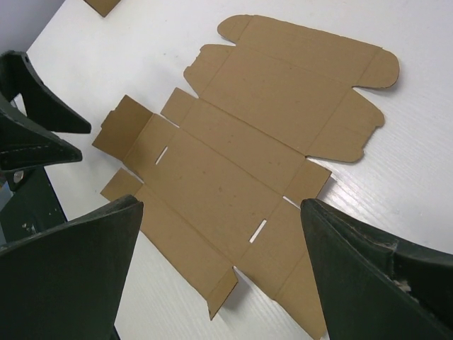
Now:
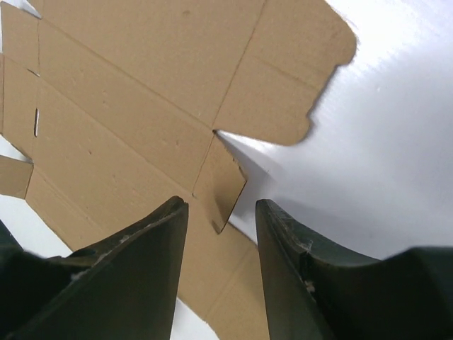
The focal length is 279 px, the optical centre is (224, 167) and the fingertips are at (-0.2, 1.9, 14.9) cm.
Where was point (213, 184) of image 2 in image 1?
[301, 187]
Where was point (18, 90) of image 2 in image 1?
[155, 134]
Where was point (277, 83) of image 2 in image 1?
[345, 133]
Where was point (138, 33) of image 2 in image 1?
[266, 108]
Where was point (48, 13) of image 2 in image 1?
[205, 95]
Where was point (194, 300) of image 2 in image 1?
[267, 280]
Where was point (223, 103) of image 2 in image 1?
[313, 142]
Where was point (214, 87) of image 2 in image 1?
[309, 134]
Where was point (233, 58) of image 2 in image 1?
[322, 122]
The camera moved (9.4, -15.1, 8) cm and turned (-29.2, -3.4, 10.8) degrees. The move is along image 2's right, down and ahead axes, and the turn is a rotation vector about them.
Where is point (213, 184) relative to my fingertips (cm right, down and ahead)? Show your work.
Match in image 1: (301, 187)
Lens distortion: small
Without the rotation = (301, 187) rotated by (29.2, 3.4, -10.8) degrees = (318, 16)
Parallax in y = 16 - 184 = -168 px
Pixels from centre = 16 - 167 = -151 px
Depth = (focal length · move down - pixels from centre · move ahead) / parallax = (279 · (-15.1) - (-151) · 8) / (-168) = (-4212.9 - (-1208)) / (-168) = -3004.9 / (-168) = 17.9 cm
Right of the camera = (x - centre x) · depth / focal length = (213 - 224) · 17.9 / 279 = -0.7 cm
Down from the camera = (y - centre y) · depth / focal length = (184 - 167) · 17.9 / 279 = 1.1 cm
From the fingertips = (right, down, depth) - fingertips = (-0.7, 1.1, 17.9) - (-0.2, 1.9, 14.9) = (-0.5, -0.8, 3.0) cm
Between the fingers? no
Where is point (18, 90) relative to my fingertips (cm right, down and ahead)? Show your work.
Match in image 1: (155, 134)
Lens distortion: small
Without the rotation = (155, 134) rotated by (29.2, 3.4, -10.8) degrees = (139, -16)
Parallax in x = 139 - 18 = 121 px
Pixels from centre = 139 - 224 = -85 px
Depth = (focal length · move right - pixels from centre · move ahead) / parallax = (279 · 9.4 - (-85) · 8) / 121 = (2622.6 - (-680)) / 121 = 3302.6 / 121 = 27.3 cm
Right of the camera ≈ -20.5 cm
Down from the camera ≈ -7.7 cm
From the fingertips = (right, down, depth) - fingertips = (-20.5, -7.7, 27.3) - (-0.2, 1.9, 14.9) = (-20.3, -9.6, 12.4) cm
Between the fingers? no
